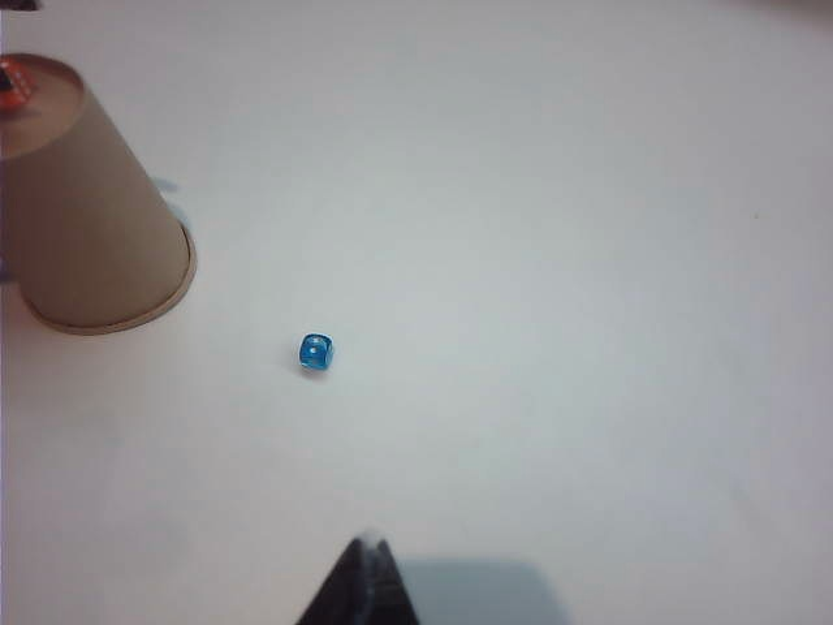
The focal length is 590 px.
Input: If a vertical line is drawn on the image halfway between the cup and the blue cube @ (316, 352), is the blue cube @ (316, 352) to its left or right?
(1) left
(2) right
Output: 2
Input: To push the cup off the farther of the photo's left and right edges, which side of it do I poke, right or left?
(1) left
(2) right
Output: 1
